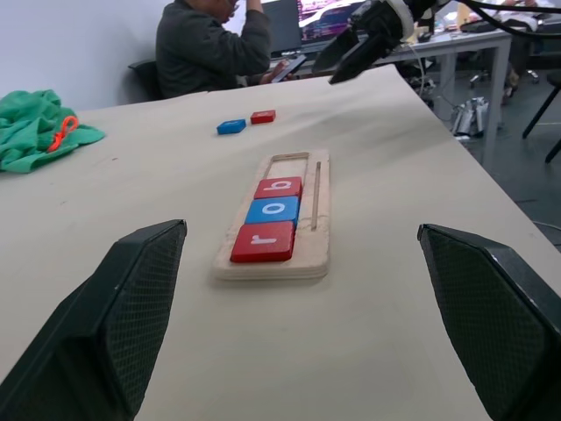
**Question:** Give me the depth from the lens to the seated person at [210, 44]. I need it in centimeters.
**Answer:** 96.3 centimeters

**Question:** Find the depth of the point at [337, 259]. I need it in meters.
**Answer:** 0.188 meters

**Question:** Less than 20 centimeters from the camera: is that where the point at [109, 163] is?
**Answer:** no

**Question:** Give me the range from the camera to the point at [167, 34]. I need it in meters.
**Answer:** 0.971 meters

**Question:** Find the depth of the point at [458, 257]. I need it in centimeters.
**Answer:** 8.2 centimeters

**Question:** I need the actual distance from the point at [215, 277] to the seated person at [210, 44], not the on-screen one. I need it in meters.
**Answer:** 0.938 meters

